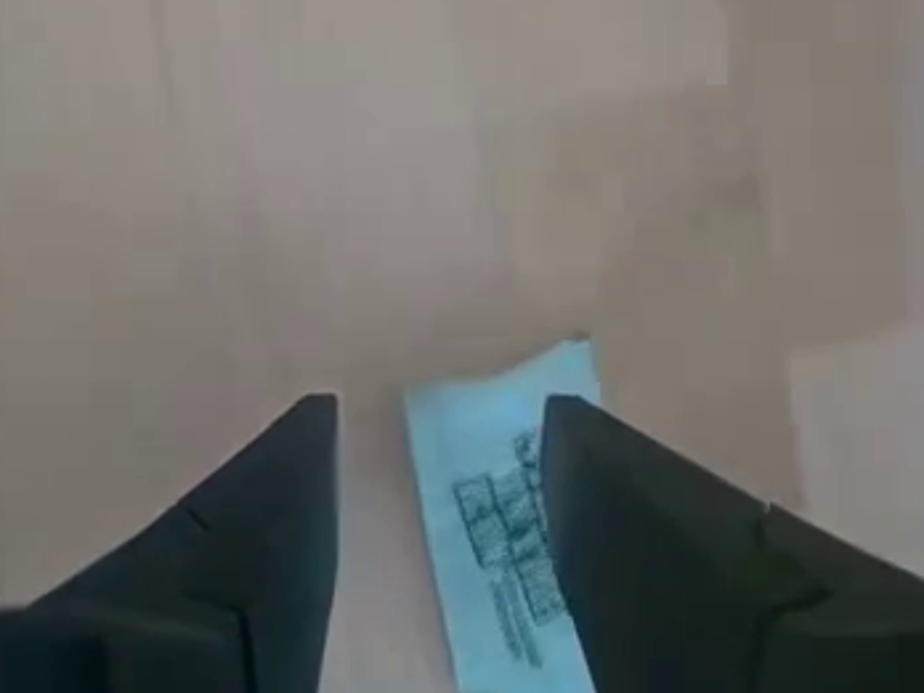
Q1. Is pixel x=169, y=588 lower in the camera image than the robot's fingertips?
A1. Yes.

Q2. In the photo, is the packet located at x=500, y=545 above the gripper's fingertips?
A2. No.

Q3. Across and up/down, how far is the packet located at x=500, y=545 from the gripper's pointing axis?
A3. The sideways and vertical offset from the gripper's axis to the packet located at x=500, y=545 is 0.014 meters right and 0.027 meters down.

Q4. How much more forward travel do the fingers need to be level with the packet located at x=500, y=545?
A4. The along-axis distance from the fingertips to the packet located at x=500, y=545 works out to 0.018 meters.

